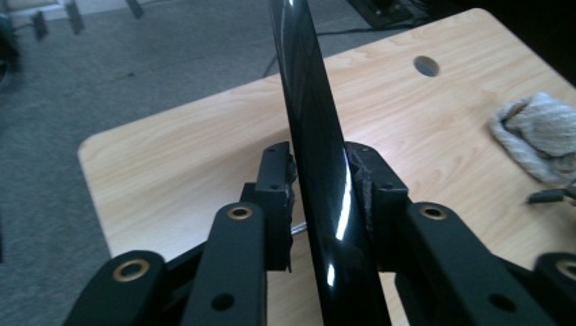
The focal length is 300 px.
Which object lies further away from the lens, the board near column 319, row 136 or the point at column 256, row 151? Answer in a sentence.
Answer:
Between the point at column 256, row 151 and the board near column 319, row 136, the one that lies farther from the camera is the point at column 256, row 151.
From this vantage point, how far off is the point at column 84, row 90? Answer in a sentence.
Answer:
The point at column 84, row 90 has a depth from the camera of 1.11 m.
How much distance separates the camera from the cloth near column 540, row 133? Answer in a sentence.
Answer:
The estimated depth of the cloth near column 540, row 133 from the camera is 0.43 m.
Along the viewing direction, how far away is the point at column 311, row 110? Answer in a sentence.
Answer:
The depth of the point at column 311, row 110 is 0.10 m.
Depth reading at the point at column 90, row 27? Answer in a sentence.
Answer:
The camera is separated from the point at column 90, row 27 by 1.26 m.
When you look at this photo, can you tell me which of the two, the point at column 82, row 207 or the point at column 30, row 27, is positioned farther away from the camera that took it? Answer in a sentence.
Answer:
Given the point at column 82, row 207 and the point at column 30, row 27, the farther one from the lens is the point at column 30, row 27.
